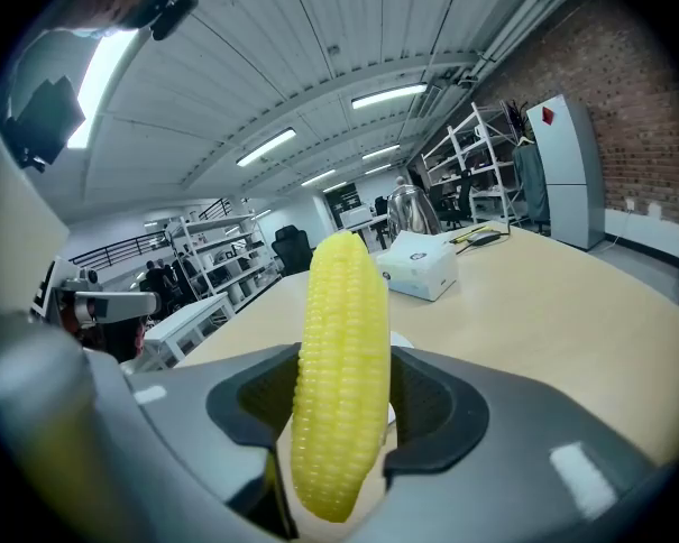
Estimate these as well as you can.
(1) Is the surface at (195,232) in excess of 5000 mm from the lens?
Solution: no
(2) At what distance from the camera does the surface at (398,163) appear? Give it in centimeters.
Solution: roughly 448.9 cm
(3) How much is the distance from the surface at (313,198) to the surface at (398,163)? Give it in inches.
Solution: roughly 113.7 in
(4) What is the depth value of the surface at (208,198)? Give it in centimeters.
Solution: roughly 316.5 cm
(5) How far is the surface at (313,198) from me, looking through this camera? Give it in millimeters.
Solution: roughly 4875 mm
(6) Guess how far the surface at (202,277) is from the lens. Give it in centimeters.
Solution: roughly 297.1 cm
